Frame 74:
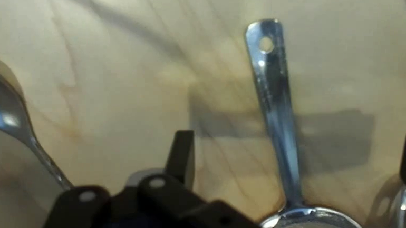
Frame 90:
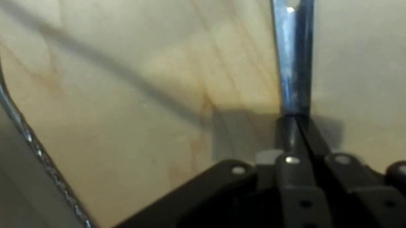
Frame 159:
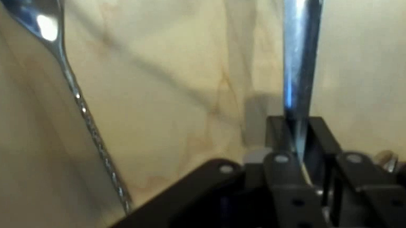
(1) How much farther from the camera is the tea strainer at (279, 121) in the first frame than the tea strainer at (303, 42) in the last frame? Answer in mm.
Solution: 53 mm
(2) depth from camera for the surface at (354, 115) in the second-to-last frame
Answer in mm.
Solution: 168 mm
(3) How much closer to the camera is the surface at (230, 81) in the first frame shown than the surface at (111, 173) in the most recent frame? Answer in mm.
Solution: 46 mm
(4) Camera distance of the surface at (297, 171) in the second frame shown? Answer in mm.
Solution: 120 mm
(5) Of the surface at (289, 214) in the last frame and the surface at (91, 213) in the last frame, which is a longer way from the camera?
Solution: the surface at (91, 213) in the last frame
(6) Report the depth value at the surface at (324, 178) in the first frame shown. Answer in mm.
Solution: 202 mm
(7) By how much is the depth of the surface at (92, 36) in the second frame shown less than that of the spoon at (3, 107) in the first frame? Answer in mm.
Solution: 30 mm
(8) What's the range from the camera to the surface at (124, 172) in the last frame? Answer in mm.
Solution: 231 mm
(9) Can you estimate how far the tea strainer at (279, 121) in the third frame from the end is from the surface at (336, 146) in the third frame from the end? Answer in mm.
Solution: 34 mm
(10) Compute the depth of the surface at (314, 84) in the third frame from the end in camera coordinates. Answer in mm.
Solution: 181 mm
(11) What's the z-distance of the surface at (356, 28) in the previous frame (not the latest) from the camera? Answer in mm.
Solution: 152 mm
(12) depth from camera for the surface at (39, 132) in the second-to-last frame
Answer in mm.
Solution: 178 mm
